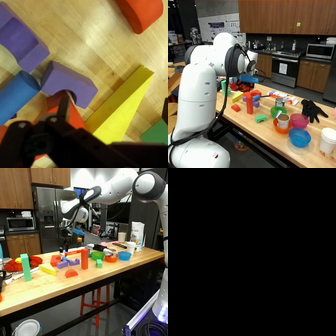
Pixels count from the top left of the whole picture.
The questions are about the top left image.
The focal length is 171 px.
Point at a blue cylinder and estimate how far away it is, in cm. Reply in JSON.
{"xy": [11, 98], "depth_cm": 22.4}
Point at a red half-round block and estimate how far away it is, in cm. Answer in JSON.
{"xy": [142, 14], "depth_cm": 21.8}
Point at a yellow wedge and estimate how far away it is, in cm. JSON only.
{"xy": [123, 108], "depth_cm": 27.3}
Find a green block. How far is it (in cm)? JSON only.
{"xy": [161, 133], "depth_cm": 35.8}
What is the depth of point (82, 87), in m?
0.24
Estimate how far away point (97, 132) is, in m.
0.29
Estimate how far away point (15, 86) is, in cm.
22.2
